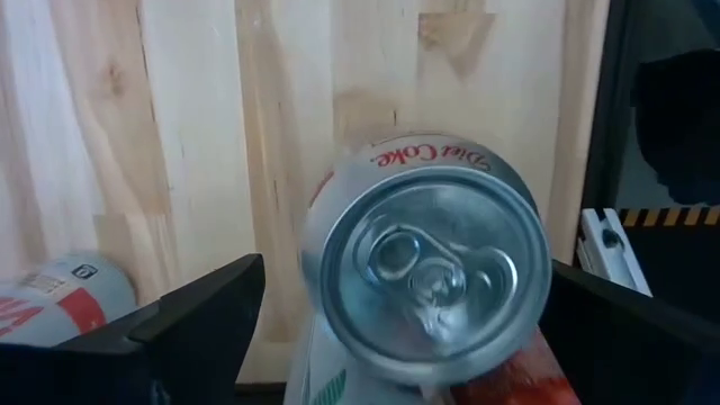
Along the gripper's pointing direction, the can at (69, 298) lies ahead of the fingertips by 4.9 centimetres.
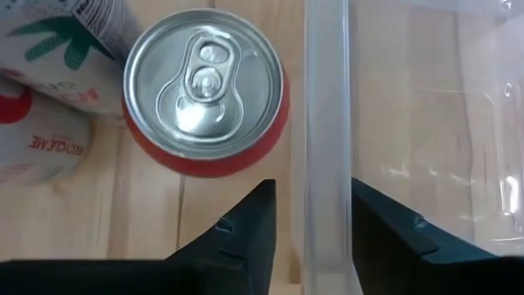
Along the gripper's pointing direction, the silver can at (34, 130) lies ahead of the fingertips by 4.3 centimetres.
